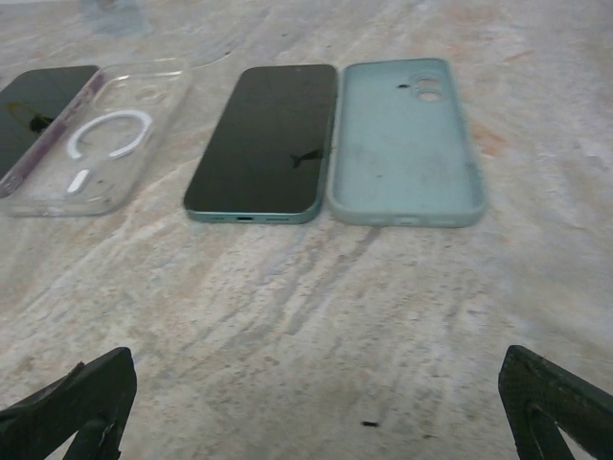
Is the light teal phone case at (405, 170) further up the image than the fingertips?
yes
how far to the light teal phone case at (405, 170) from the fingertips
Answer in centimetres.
about 13.6 centimetres
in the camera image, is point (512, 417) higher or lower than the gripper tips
lower
